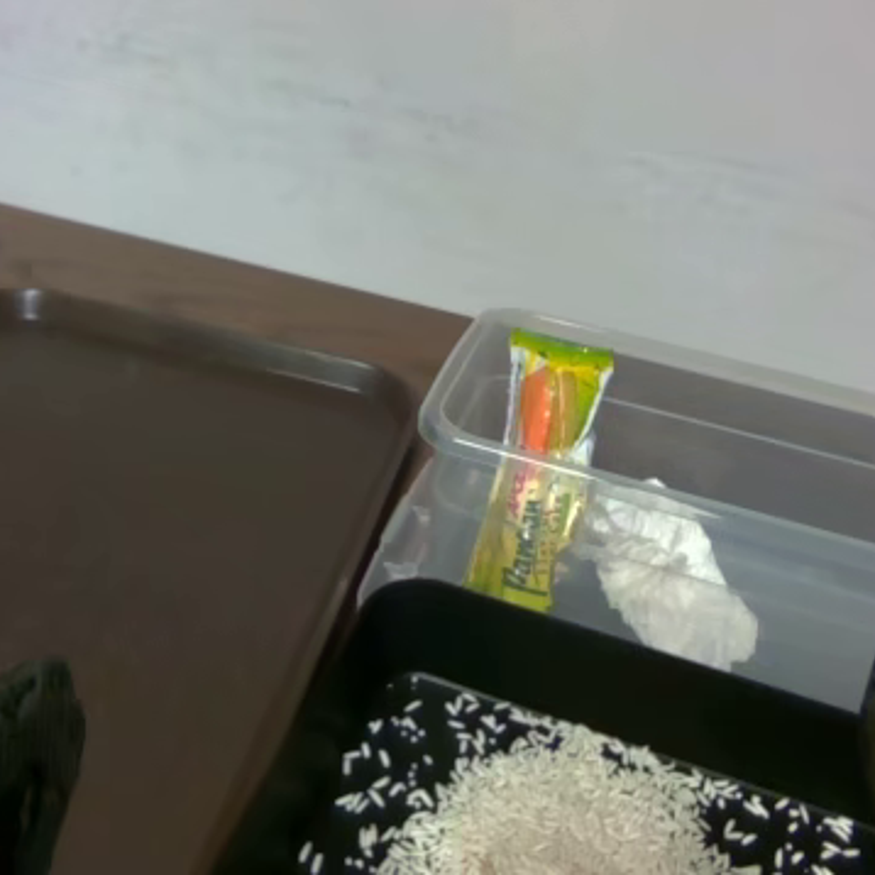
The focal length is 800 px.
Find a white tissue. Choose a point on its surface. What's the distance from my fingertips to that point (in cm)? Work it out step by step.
Where the fingertips would meet: at (453, 722), depth ≈ 9.5 cm
White tissue: at (666, 585), depth ≈ 32.7 cm
Forward = object depth − fingertip depth = 32.7 − 9.5 = 23.2 cm
Right of the fingertips ≈ 8.7 cm
Down from the fingertips ≈ 2.9 cm
Distance = √(forward² + right² + down²) = √(23.2² + 8.7² + 2.9²) = 24.9 cm
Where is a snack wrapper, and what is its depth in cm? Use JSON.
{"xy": [563, 370], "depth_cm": 35.0}
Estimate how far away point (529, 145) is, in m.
0.549
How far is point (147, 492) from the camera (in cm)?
37.7
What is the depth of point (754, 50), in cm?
49.2
